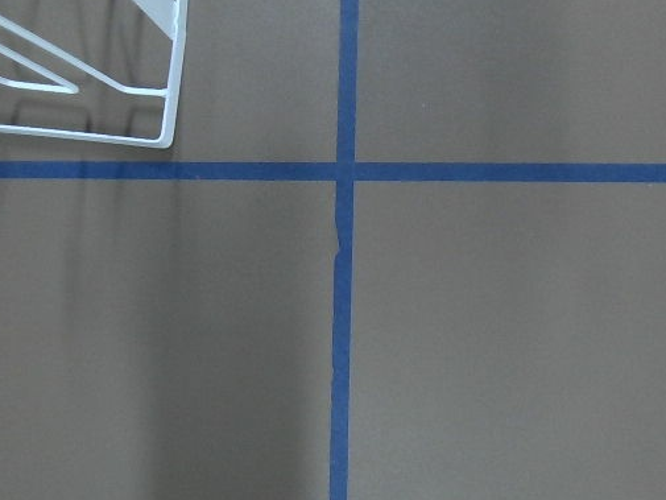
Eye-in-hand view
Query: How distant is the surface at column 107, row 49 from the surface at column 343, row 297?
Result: 19.0 centimeters
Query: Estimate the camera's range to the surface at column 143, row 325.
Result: 33.8 centimeters
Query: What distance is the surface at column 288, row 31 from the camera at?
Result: 33.5 centimeters
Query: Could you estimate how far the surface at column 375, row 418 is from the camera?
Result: 32.6 centimeters
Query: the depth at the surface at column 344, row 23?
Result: 33.3 centimeters
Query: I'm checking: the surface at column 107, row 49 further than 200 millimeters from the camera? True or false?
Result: true
